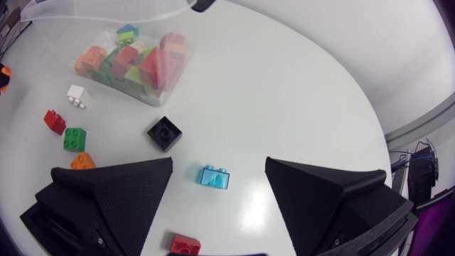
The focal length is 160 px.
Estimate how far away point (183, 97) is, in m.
0.235
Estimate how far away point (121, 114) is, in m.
0.202
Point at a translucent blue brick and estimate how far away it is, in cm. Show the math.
Pixel: (213, 176)
Endpoints: (210, 187), (215, 168)
Span in the image = √((215 − 210)² + (187 − 168)²) = 20 px
Actual span ≈ 2.2 cm
Distance = focal length × actual span ÷ span in the image = 160 × 2.2 ÷ 20 = 17.6 cm
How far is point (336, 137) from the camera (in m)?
0.285
